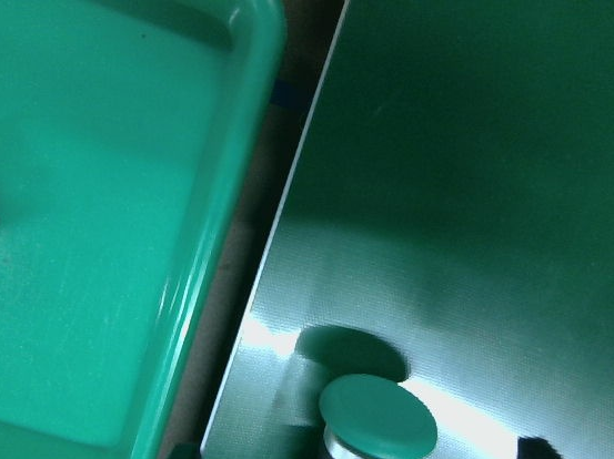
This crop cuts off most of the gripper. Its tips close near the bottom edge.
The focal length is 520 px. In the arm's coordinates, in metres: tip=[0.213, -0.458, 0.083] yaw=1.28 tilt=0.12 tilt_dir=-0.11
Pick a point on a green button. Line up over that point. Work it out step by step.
Green button: pixel (376, 414)
Going straight down, the gripper lands at: (355, 450)
Offset right in the picture: about 0.008 m
Offset up in the picture: about 0.008 m
Picture right, in the arm's axes = (cos(yaw), sin(yaw)) = (cos(1.28), sin(1.28)) = (0.287, 0.958)
Picture up, in the arm's axes = (-sin(yaw), cos(yaw)) = (-0.958, 0.287)
Move = offset right * picture right + offset up * picture up = 0.008 * (0.287, 0.958) + 0.008 * (-0.958, 0.287) = (-0.005, 0.010) m
Target = tip + move = (0.213, -0.458) + (-0.005, 0.010) = (0.208, -0.448) m
Length of the move = sqrt((-0.005)^2 + 0.010^2) = 0.011 m
Lined up to begin with (within 0.02 m)? 0.011 < 0.02, so yes
